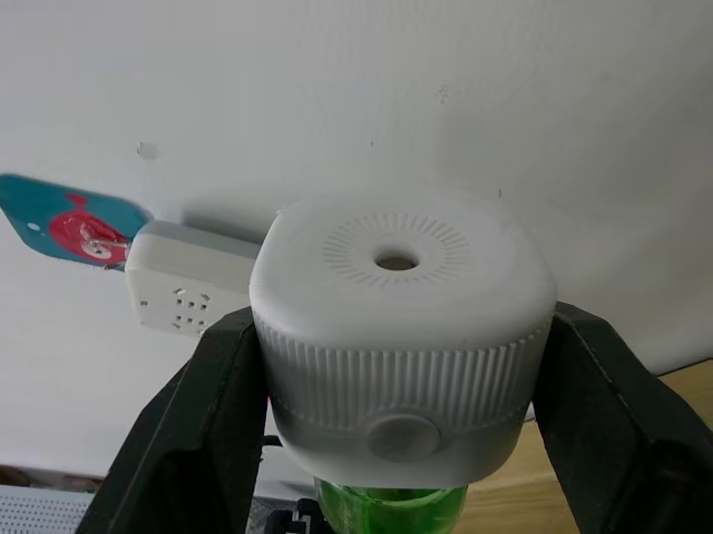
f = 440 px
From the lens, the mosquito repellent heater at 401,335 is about 3 inches away.
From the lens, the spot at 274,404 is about 3 inches away.
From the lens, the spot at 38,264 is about 11 inches away.
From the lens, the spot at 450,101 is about 7 inches away.
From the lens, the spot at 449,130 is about 7 inches away.
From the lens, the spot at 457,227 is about 4 inches away.
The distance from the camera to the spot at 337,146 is 7 inches.
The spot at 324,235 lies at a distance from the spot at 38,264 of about 11 inches.
